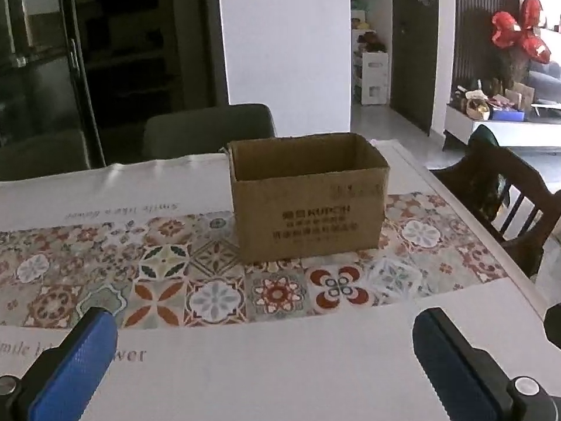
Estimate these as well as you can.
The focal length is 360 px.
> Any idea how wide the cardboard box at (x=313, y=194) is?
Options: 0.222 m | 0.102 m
0.222 m
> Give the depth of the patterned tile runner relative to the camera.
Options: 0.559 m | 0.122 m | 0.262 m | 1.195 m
0.559 m
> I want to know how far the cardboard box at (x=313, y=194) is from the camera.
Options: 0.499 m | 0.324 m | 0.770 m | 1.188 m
0.499 m
